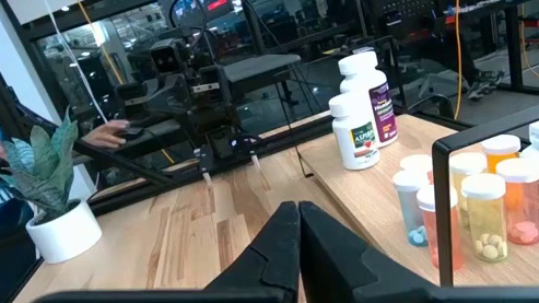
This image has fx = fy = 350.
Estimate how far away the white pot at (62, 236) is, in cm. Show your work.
Actual size ~ 6.8 cm
Opposite edges: (59, 218), (73, 256)
Size in pixels = sqrt((73 - 59)**2 + (256 - 218)**2) = 40 px
Depth = focal length * actual size / size in pixels = 350 * 6.8 / 40 = 59.5 cm
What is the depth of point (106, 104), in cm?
348.0
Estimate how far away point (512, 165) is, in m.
0.258
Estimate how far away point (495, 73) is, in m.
2.901
